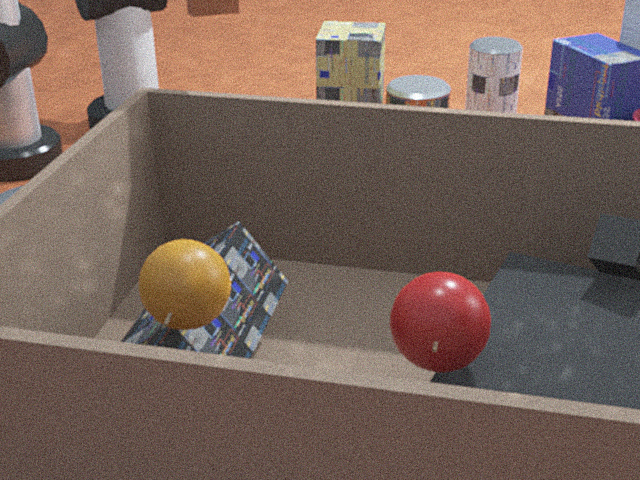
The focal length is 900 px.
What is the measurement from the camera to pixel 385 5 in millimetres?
1767

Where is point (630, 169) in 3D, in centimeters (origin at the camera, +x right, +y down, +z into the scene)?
(26.6, -6.0, 76.9)

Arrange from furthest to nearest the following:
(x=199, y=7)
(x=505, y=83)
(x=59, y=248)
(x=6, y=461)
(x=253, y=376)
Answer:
1. (x=505, y=83)
2. (x=199, y=7)
3. (x=59, y=248)
4. (x=6, y=461)
5. (x=253, y=376)

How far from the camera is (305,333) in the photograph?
782 millimetres

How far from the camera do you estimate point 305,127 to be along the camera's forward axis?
2.687ft

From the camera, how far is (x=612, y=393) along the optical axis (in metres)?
0.605

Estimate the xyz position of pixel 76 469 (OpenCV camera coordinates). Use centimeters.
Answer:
(-14.3, 13.5, 52.8)

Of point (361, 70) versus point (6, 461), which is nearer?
point (6, 461)

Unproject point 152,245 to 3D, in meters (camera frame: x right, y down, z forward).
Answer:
(-0.166, 0.005, 0.888)

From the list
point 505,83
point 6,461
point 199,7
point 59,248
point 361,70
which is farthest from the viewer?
point 505,83

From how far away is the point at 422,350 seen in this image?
0.597m

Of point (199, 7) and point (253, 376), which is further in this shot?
point (199, 7)

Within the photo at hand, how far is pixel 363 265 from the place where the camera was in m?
0.875

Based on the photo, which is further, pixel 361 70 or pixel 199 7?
pixel 361 70

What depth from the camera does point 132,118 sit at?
0.812m

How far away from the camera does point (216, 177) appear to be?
86.5 cm

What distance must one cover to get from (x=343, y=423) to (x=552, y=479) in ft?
0.357

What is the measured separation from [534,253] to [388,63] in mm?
693

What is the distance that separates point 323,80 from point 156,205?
232mm

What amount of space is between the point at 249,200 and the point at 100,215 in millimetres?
158

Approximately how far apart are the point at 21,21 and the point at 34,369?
0.650m

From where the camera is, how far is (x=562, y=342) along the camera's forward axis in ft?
2.156

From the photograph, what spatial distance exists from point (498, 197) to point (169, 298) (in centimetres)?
35.0
